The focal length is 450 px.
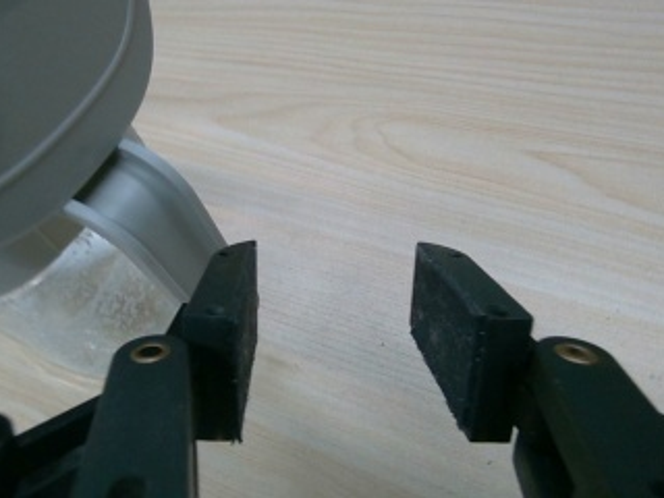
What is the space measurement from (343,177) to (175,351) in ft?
0.51

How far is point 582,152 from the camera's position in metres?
0.20

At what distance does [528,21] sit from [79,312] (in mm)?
277

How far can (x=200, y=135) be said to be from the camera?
23.8cm

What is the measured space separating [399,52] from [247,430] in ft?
0.70

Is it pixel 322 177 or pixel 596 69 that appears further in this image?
pixel 596 69

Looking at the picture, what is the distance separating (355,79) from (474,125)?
7.0 centimetres

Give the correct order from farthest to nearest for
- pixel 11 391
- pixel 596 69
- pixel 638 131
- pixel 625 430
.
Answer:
pixel 596 69 → pixel 638 131 → pixel 11 391 → pixel 625 430

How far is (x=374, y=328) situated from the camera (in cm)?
16.8

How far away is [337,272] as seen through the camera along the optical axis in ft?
0.60

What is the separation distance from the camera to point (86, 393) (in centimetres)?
16.4

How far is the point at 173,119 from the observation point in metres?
0.25

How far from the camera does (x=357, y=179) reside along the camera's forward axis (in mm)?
209

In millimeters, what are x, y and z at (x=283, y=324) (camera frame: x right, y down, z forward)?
(-19, 29, 172)

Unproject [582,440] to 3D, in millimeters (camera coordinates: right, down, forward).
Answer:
(29, 22, 54)

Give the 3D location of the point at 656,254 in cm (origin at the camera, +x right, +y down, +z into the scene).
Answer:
(11.9, 0.2, 17.5)

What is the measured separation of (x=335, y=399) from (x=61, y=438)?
106mm

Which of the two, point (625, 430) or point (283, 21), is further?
point (283, 21)

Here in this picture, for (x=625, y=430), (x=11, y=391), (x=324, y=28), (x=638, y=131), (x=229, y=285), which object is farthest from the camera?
(x=324, y=28)

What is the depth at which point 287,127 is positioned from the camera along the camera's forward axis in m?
0.23

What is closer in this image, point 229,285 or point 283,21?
point 229,285

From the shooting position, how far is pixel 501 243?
183mm
